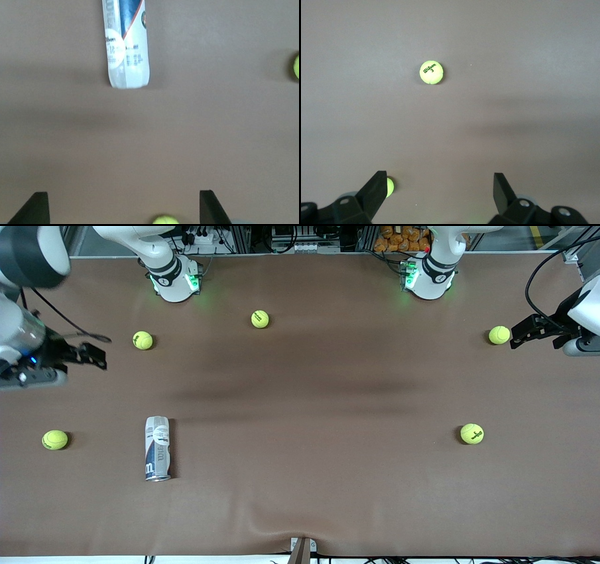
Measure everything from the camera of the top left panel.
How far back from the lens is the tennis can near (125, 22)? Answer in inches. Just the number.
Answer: 16.5
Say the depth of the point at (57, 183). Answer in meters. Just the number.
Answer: 0.560
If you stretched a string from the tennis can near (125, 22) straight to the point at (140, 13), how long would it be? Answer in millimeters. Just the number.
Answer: 32
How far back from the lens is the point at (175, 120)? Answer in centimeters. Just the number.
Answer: 53.9
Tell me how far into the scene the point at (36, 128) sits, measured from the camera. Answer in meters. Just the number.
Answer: 0.526
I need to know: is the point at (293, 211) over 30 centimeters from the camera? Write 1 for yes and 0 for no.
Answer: 1
